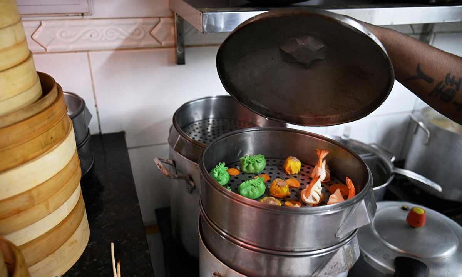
In terms of distance to the camera, between the point at (200, 125) and the metal pot rim at pixel (284, 208) the larger belongs to the point at (200, 125).
The actual distance between the steamer pot at pixel (285, 217) and the dark metal steamer lid at pixel (305, 66) is close to 0.301 m.
Relative to the camera, the dark metal steamer lid at pixel (305, 66) sits at a depth of 0.873 m.
From the lens, the steamer pot at pixel (285, 217) is about 0.746 m away.
